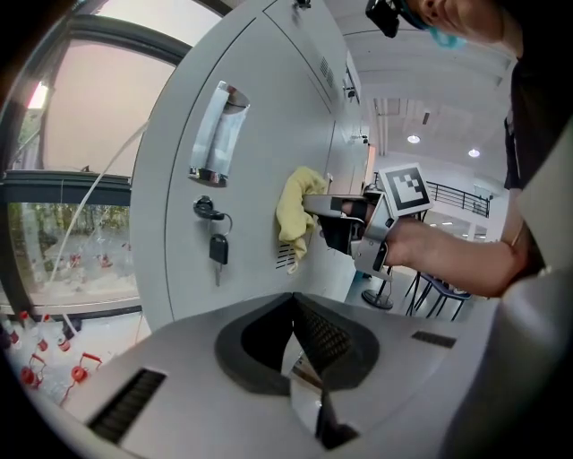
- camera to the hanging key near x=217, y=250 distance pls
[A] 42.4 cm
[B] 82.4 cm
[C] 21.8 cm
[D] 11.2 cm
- D
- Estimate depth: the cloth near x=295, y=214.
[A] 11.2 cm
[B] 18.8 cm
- B
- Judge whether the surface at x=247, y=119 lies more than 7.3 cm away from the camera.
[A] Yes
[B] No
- A
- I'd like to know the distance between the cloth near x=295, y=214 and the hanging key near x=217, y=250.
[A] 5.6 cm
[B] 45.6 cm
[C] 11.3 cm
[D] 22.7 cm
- C
